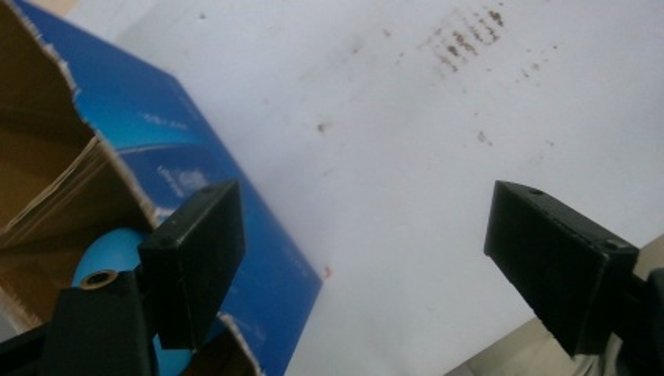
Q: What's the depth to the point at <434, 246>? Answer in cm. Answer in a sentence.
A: From the viewpoint of this photo, the point at <434, 246> is 31.3 centimeters away.
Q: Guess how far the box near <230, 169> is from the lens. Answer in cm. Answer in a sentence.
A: From the lens, the box near <230, 169> is about 29.9 centimeters away.
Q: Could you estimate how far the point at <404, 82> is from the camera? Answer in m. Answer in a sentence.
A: Along the camera's viewing axis, the point at <404, 82> is 0.305 meters out.
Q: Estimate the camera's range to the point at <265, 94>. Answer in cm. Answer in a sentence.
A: The z-distance from the camera to the point at <265, 94> is 31.9 centimeters.
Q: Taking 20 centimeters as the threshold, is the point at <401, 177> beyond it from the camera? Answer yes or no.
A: Yes
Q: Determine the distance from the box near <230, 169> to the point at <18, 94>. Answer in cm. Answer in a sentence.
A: The box near <230, 169> and the point at <18, 94> are 15.2 centimeters apart.
